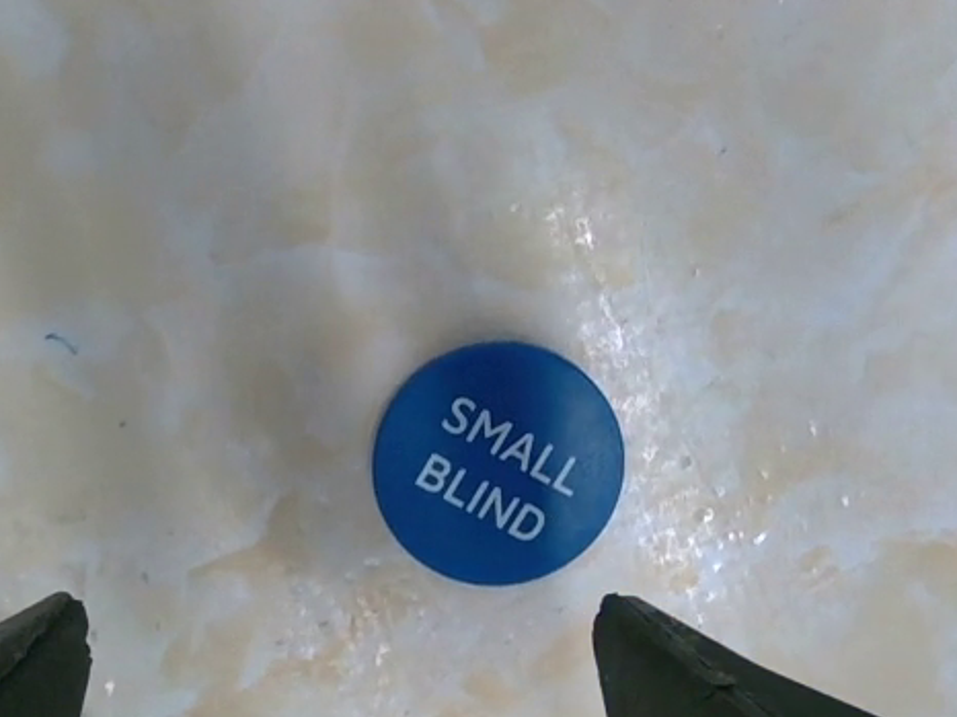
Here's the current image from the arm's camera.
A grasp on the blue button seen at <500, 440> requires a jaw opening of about 0.048m.
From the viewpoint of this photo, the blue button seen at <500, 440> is 0.171m away.
